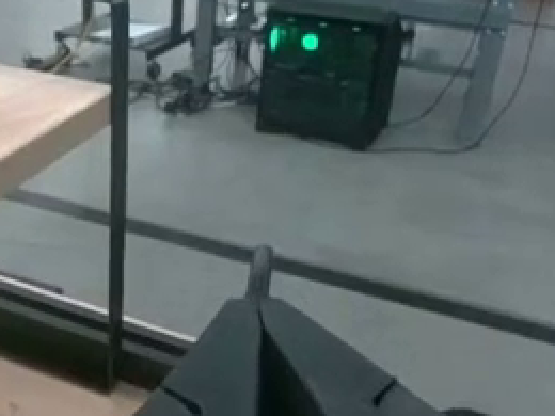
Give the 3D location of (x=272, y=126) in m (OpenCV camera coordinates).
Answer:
(-0.033, -0.345, 2.979)

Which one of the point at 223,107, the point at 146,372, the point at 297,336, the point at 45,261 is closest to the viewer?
the point at 297,336

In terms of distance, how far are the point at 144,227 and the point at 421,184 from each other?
1.00 meters

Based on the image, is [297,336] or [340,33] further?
[340,33]

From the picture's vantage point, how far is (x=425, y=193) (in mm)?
2444

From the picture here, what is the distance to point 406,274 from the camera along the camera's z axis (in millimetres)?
1970

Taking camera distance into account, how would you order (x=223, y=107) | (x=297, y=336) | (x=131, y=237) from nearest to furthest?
(x=297, y=336)
(x=131, y=237)
(x=223, y=107)

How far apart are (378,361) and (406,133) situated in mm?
1478

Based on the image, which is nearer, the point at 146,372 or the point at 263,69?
the point at 146,372

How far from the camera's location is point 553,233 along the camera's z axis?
2251 millimetres

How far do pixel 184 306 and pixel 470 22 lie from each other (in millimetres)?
1715

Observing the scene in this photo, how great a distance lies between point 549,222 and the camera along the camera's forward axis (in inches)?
91.42

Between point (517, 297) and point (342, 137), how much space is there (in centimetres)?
115.4

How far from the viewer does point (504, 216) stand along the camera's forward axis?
2326mm

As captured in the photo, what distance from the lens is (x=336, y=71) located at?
2779 mm

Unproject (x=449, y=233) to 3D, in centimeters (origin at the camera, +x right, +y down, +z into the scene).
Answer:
(51.3, 7.8, 220.7)

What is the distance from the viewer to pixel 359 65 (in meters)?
2.73

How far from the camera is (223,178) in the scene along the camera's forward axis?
2435 millimetres

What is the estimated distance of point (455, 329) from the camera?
5.776 feet

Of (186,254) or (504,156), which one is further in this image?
(504,156)

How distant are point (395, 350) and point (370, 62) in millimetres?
1374

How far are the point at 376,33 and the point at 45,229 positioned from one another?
56.59 inches

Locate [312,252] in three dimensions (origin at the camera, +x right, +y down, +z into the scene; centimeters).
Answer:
(9.3, 12.9, 203.1)
